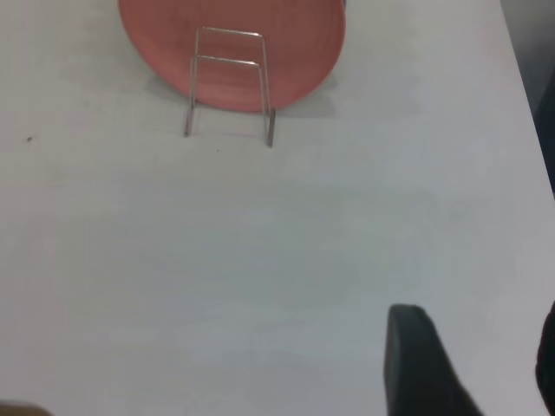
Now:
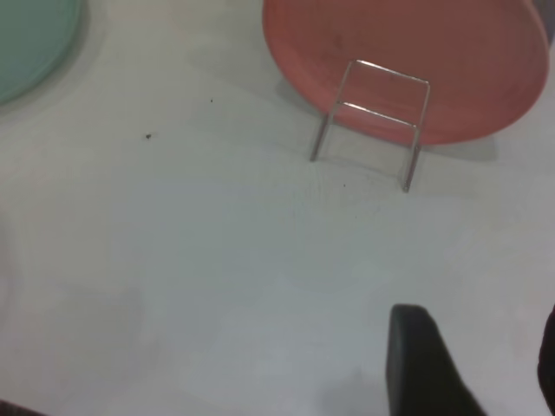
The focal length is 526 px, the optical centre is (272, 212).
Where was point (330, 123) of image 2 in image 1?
[196, 104]
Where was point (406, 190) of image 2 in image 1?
[270, 145]
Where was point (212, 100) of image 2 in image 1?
[86, 104]
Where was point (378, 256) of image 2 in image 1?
[258, 198]
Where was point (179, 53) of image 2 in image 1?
[50, 72]
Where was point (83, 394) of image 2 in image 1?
out of view
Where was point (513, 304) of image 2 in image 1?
[373, 213]
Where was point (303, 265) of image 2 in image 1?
[194, 217]
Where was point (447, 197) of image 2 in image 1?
[303, 145]
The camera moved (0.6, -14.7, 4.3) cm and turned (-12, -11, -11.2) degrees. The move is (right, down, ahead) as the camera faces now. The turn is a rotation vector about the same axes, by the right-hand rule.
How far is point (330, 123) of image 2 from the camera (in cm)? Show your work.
Same point in image 1: (196, 104)
Lens distortion: small
Without the rotation = (196, 104) rotated by (12, 11, 11.2) degrees = (331, -20)
Shift in y = -20 - 123 = -143 px
Pixels from centre = -20 - 212 = -232 px
Depth = (focal length * move down - pixels from centre * move ahead) / shift = (526 * (-14.7) - (-232) * 4.3) / (-143) = (-7732.2 - (-997.6)) / (-143) = -6734.6 / (-143) = 47.1 cm
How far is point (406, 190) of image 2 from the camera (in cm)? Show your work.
Same point in image 1: (270, 145)
Lens distortion: small
Without the rotation = (270, 145) rotated by (12, 11, 11.2) degrees = (400, 37)
Shift in y = 37 - 190 = -153 px
Pixels from centre = 37 - 212 = -175 px
Depth = (focal length * move down - pixels from centre * move ahead) / shift = (526 * (-14.7) - (-175) * 4.3) / (-153) = (-7732.2 - (-752.5)) / (-153) = -6979.7 / (-153) = 45.6 cm
